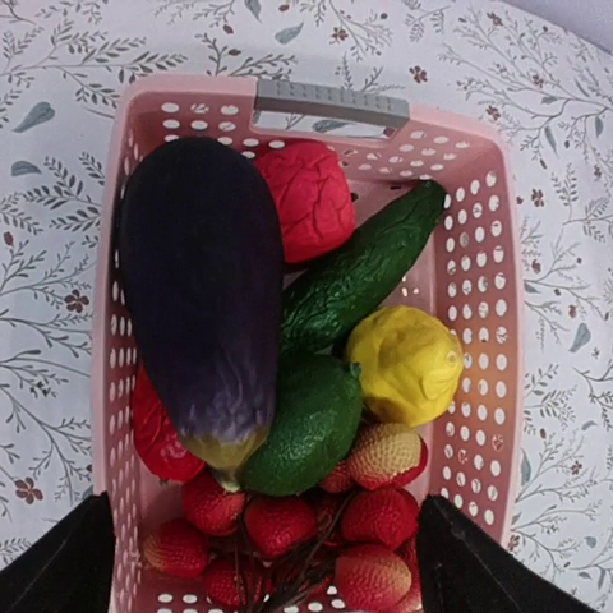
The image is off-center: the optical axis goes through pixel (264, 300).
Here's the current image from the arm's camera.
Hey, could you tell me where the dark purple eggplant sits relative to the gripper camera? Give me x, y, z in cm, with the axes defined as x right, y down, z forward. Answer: (-2.5, -2.9, 16.1)
